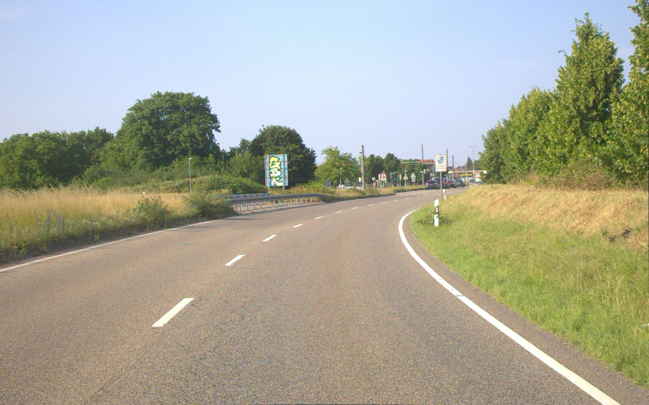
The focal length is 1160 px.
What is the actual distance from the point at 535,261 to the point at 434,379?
9.79 metres

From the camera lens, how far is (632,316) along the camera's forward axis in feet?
39.7

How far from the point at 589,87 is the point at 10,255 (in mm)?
22989

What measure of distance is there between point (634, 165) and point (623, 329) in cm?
1272

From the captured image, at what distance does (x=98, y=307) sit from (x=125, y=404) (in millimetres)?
6208

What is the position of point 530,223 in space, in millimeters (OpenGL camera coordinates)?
(4326, -511, -24048)

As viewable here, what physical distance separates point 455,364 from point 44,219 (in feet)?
60.7

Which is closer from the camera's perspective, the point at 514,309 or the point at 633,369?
the point at 633,369

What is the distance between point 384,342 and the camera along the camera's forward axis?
11.1m

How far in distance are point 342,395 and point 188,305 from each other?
6130 millimetres

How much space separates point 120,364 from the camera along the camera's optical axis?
9.56m

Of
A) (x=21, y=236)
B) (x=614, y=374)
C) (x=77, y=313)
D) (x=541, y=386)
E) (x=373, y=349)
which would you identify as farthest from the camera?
(x=21, y=236)

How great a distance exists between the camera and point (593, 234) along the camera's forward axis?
60.2ft

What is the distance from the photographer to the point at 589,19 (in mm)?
39411

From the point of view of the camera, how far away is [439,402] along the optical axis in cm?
802

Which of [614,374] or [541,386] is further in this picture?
[614,374]

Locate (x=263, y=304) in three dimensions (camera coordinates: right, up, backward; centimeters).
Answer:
(-73, -132, -1443)

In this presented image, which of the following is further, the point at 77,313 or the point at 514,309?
the point at 514,309

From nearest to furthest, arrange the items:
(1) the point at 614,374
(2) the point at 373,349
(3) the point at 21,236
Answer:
(1) the point at 614,374 → (2) the point at 373,349 → (3) the point at 21,236

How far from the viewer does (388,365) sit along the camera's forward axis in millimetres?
9769

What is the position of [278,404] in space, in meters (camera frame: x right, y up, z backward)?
(-0.30, -1.39, -7.86)

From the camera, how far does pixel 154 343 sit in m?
10.8

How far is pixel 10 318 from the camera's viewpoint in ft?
41.6
